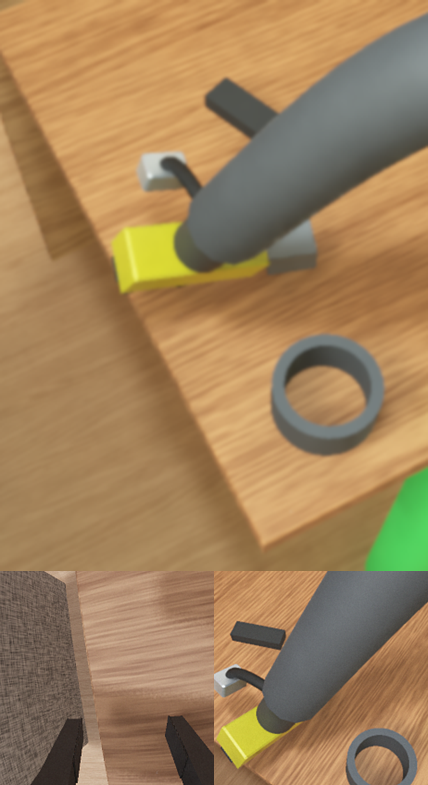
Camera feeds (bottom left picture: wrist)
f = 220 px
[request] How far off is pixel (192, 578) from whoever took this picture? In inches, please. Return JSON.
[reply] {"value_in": 4.2}
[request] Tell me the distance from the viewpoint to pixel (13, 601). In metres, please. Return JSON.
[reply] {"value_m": 0.550}
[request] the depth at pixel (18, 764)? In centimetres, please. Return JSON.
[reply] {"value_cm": 50.1}
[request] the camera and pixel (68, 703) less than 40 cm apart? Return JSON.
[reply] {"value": false}
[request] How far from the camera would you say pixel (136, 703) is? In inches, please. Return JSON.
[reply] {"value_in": 4.9}
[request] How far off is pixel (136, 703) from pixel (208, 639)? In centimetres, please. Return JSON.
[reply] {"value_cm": 5.5}
